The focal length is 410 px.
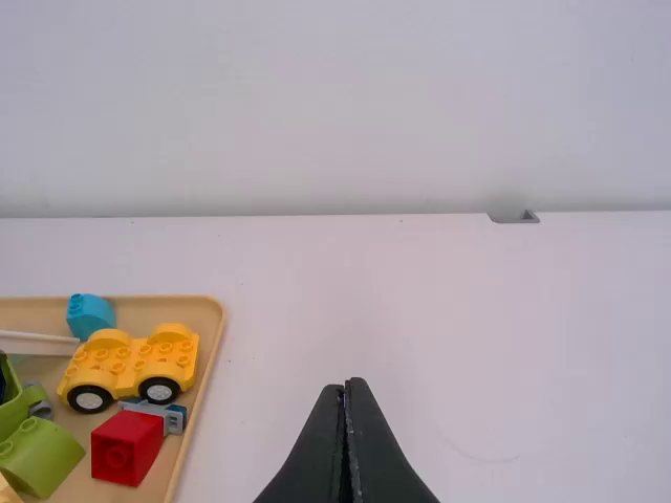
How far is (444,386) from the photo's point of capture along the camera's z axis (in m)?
0.326

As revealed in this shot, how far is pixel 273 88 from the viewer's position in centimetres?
50.4

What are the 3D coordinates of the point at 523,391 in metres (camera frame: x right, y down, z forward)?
(0.142, 0.108, 0.322)

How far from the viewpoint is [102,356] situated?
1.037ft

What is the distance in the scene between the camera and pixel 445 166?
0.566 metres

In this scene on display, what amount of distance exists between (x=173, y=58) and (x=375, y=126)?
25.8cm

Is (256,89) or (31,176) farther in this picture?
(31,176)

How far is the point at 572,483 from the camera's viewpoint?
0.861 feet

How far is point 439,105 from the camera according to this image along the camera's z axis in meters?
0.522

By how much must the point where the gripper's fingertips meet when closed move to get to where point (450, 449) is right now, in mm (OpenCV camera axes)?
(73, 100, 187)

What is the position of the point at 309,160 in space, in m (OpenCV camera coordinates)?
(-0.047, -0.128, 0.555)

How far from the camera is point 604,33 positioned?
1.577 feet

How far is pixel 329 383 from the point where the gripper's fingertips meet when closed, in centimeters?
24.4

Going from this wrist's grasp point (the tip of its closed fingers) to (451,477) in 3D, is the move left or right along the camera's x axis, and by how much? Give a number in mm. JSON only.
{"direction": "right", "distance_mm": 69}

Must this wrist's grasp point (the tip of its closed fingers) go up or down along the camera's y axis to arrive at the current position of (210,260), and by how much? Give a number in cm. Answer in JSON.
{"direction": "up", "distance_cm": 2.9}

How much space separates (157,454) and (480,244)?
0.401 meters

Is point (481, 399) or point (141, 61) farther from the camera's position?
point (141, 61)

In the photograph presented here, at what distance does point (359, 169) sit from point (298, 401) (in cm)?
34.6

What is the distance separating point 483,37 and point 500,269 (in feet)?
0.904

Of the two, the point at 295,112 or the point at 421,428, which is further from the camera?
the point at 295,112

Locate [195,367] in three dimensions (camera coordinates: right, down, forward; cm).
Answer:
(-11.8, 8.8, 32.2)

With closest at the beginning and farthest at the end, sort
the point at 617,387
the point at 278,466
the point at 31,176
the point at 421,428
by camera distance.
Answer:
the point at 278,466
the point at 421,428
the point at 617,387
the point at 31,176

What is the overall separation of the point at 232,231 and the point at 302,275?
0.450 ft

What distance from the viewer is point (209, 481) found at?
0.861 ft

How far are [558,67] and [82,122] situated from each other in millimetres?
603

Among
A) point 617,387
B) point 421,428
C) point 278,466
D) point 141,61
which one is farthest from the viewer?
point 141,61

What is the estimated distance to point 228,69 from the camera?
1.609ft
